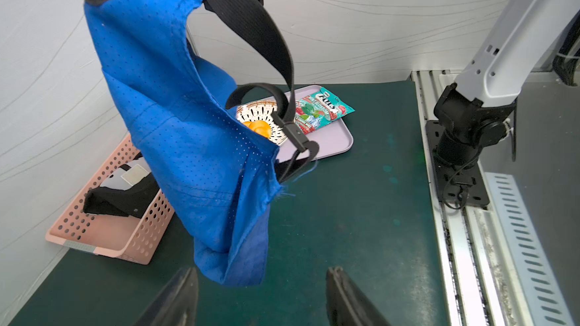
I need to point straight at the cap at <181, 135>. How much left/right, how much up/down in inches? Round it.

Go 2in left and 1in up.

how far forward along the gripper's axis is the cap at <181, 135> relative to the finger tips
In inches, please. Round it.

Around 3in forward.

